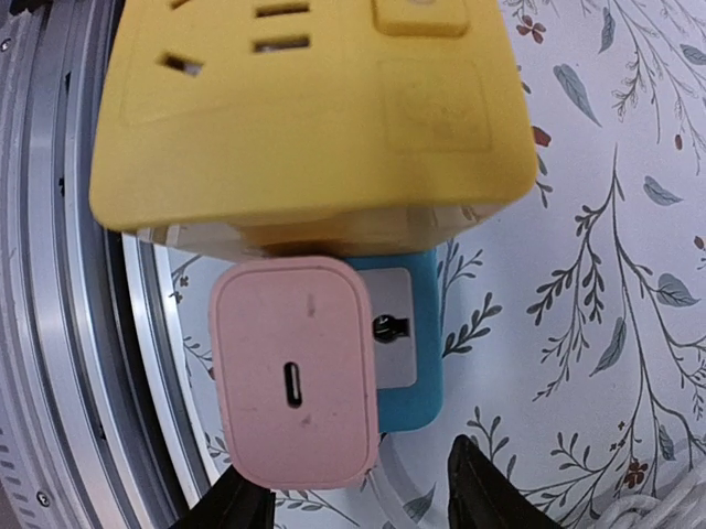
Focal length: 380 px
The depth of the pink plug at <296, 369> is 0.059 meters.
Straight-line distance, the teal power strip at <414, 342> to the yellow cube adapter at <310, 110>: 0.075 meters.
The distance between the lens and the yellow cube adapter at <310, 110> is 0.041 meters.
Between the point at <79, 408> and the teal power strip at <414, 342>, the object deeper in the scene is the point at <79, 408>.
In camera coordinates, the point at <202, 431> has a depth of 0.139 meters.
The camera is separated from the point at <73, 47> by 0.143 meters.
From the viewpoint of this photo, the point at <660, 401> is 0.126 meters away.
